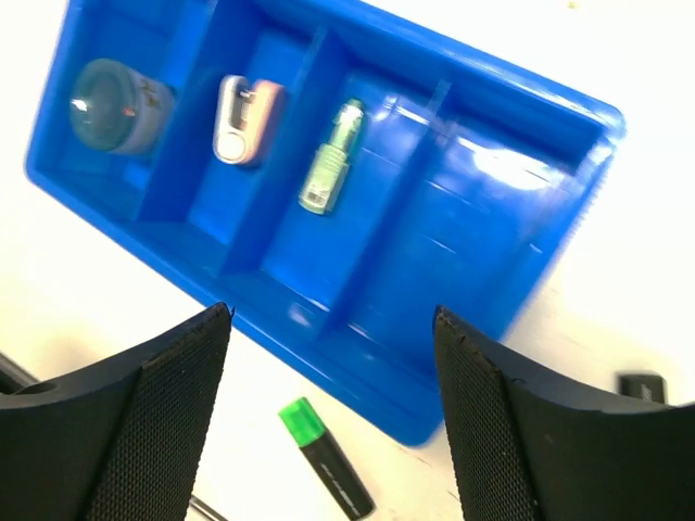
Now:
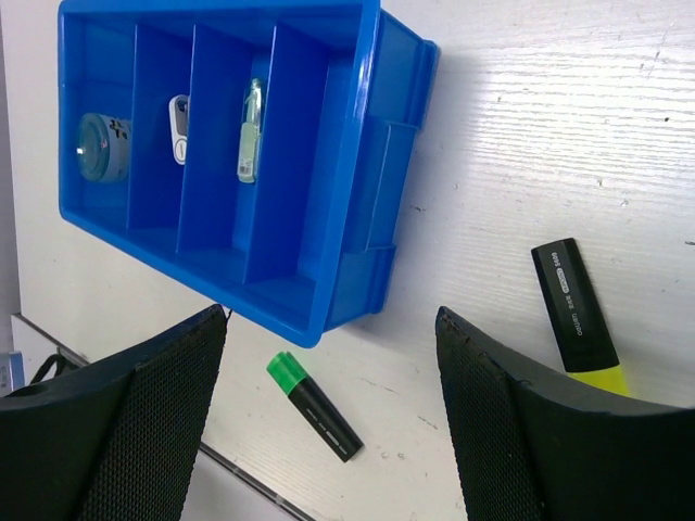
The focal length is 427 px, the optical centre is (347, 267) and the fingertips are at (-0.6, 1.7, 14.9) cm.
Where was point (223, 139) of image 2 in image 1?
[298, 154]
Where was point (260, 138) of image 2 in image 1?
[345, 169]
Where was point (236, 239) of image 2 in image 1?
[271, 267]
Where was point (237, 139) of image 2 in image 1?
[309, 159]
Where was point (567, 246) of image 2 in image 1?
[658, 384]
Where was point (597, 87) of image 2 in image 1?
out of view
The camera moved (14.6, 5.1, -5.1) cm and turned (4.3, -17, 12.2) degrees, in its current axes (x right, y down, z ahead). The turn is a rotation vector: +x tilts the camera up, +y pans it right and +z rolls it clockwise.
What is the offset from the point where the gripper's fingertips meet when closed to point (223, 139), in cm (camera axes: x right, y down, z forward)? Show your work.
In image 1: (298, 154)
Lens distortion: small
Without the rotation = (298, 154) rotated by (-4.3, 17, -12.2) degrees = (405, 187)
Disparity in x = 405 - 223 = 182 px
Pixels from centre = 405 - 347 = 58 px
Depth = (focal length * move right - pixels from centre * move ahead) / disparity = (427 * 14.6 - 58 * (-5.1)) / 182 = (6234.2 - (-295.8)) / 182 = 6530 / 182 = 35.9 cm
Right of the camera ≈ -10.6 cm
Down from the camera ≈ -10.8 cm
From the fingertips = (right, down, depth) - fingertips = (-10.6, -10.8, 35.9) - (-0.6, 1.7, 14.9) = (-10.0, -12.5, 21.0) cm
Between the fingers? no
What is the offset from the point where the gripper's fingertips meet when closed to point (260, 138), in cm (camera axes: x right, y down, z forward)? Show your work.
In image 1: (345, 169)
Lens distortion: small
Without the rotation = (345, 169) rotated by (-4.3, 17, -12.2) degrees = (455, 188)
Disparity in x = 455 - 260 = 195 px
Pixels from centre = 455 - 347 = 108 px
Depth = (focal length * move right - pixels from centre * move ahead) / disparity = (427 * 14.6 - 108 * (-5.1)) / 195 = (6234.2 - (-550.8)) / 195 = 6785 / 195 = 34.8 cm
Right of the camera = (x - centre x) * depth / focal length = (260 - 347) * 34.8 / 427 = -7.1 cm
Down from the camera = (y - centre y) * depth / focal length = (138 - 267) * 34.8 / 427 = -10.5 cm
From the fingertips = (right, down, depth) - fingertips = (-7.1, -10.5, 34.8) - (-0.6, 1.7, 14.9) = (-6.5, -12.2, 19.9) cm
Between the fingers? no
